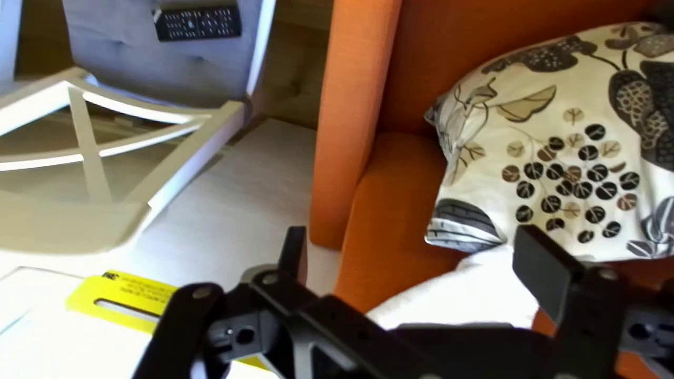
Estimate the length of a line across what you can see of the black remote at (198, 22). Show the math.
True size: about 15.9 cm
Endpoints: (154, 26), (240, 20)
Apparent size = sqrt((240 - 154)^2 + (26 - 20)^2) = 86 px
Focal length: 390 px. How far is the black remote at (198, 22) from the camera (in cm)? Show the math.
Depth = focal length * true size / apparent size = 390 * 15.9 / 86 = 72.1 cm
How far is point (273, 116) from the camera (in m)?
1.247
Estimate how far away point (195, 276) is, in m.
0.602
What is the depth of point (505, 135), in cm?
45.8
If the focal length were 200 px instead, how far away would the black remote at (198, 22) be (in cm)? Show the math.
Depth = focal length * true size / apparent size = 200 * 15.9 / 86 = 37.0 cm
